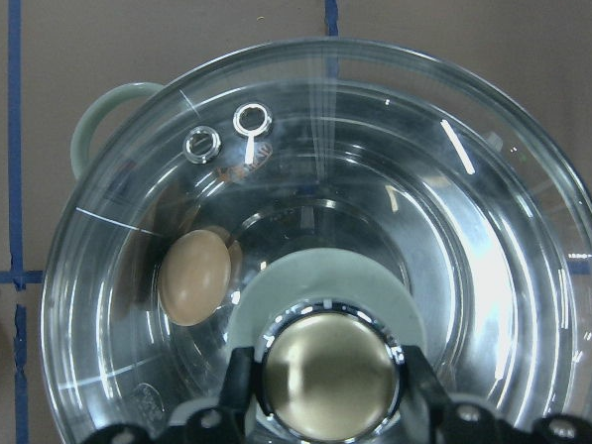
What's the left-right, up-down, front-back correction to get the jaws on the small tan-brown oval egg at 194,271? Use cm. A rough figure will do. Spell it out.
Left seven centimetres; up one centimetre; forward eleven centimetres.
